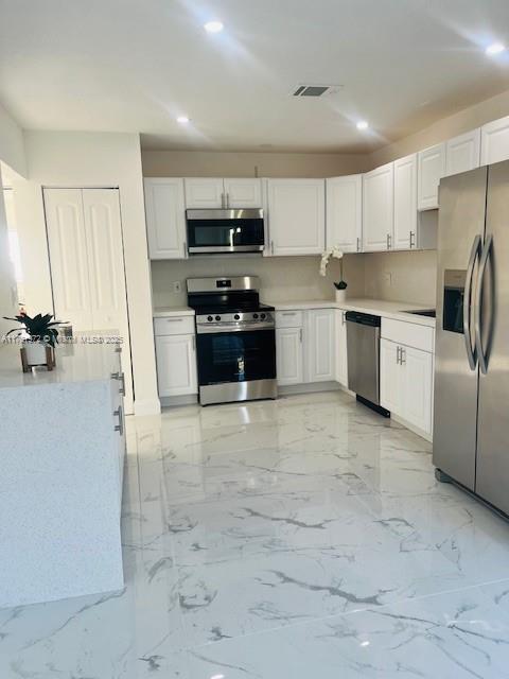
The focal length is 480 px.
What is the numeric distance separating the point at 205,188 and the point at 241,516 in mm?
3230

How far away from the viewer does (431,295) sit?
4.38 m

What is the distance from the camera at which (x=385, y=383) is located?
4.04m

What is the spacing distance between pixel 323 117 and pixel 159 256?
6.41ft

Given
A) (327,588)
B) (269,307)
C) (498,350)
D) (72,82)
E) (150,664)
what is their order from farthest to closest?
1. (269,307)
2. (72,82)
3. (498,350)
4. (327,588)
5. (150,664)

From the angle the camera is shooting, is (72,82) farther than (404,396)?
No

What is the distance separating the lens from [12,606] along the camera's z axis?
2004mm

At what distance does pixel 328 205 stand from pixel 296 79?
209cm

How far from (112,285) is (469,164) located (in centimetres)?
304

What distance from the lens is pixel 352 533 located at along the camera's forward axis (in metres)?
2.44

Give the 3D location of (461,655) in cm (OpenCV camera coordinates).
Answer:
(73, 111, 167)

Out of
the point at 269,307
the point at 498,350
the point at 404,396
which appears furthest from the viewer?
the point at 269,307

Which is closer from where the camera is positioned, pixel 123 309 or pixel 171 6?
pixel 171 6

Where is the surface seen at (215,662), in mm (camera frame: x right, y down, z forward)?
(-135, 1129, 1670)

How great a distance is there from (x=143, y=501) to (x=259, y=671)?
4.64ft

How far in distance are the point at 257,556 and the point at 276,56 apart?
264cm

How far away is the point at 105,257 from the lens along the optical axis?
430 cm

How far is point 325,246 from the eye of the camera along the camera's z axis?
16.7 ft

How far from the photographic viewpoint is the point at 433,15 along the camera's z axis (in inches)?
89.0

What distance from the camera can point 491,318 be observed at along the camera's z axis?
2404mm

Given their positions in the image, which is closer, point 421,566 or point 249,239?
point 421,566

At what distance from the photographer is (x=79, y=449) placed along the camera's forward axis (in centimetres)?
200

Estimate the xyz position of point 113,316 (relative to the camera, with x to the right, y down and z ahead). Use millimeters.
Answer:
(-1292, -210, 4391)
